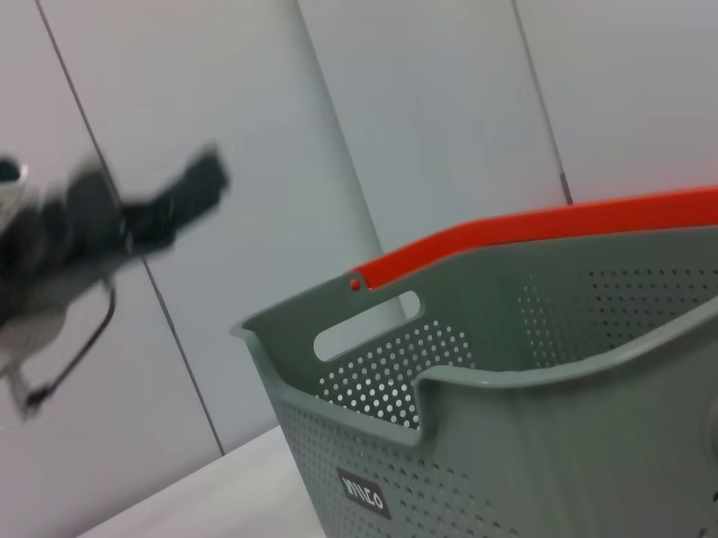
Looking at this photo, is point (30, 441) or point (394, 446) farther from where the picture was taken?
Point (30, 441).

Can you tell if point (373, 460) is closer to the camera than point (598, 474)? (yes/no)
No.

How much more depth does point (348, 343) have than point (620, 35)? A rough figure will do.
Approximately 48cm.

